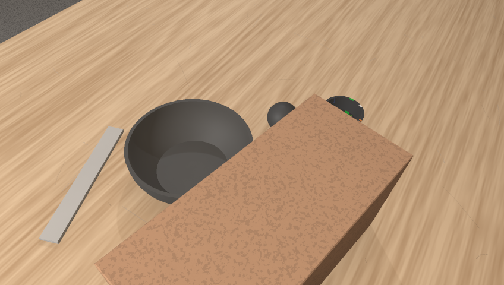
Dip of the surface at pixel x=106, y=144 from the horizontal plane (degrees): 0
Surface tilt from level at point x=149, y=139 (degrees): 60
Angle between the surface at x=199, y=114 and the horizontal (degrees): 71
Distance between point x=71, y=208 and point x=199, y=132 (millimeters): 166
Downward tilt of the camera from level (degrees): 50
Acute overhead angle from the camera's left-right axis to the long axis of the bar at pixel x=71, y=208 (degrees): 78
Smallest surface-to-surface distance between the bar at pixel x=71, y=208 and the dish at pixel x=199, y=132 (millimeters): 43
